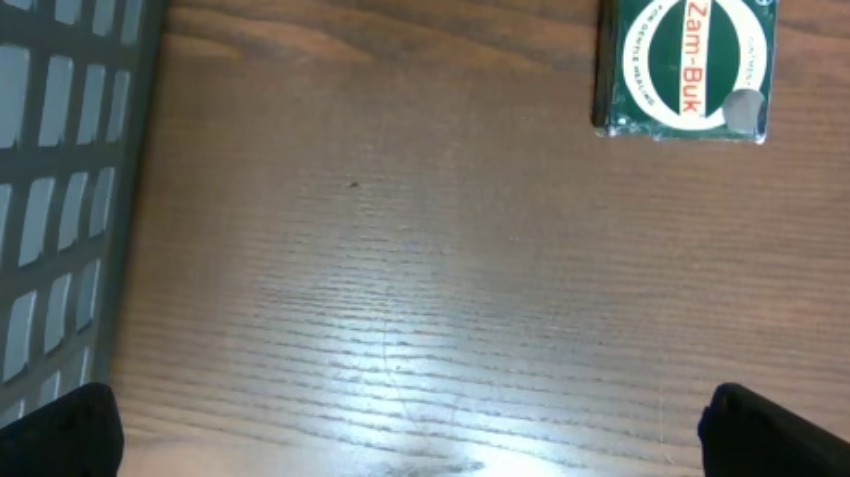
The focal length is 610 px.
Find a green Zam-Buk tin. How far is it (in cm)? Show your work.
Location: (687, 49)
Endpoints: (602, 53), (772, 59)
Span in the image = sqrt((772 - 602)**2 + (59 - 53)**2) = 170 px
True span ~ 6.4 cm
Depth = focal length * true span / span in the image = 610 * 6.4 / 170 = 23.0 cm
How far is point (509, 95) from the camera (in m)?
0.26
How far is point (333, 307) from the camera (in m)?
0.28
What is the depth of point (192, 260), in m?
0.28
